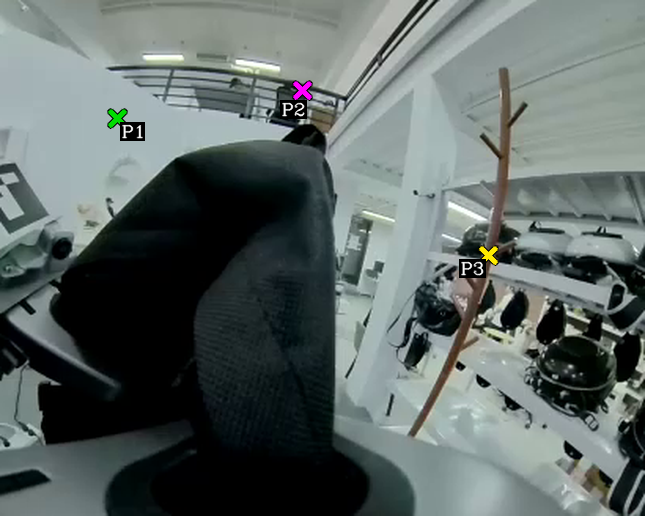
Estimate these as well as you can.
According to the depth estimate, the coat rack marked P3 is sixty-eight centimetres from the camera.
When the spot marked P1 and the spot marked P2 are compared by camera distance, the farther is the spot marked P2.
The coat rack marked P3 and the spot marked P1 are three hundred seven centimetres apart.
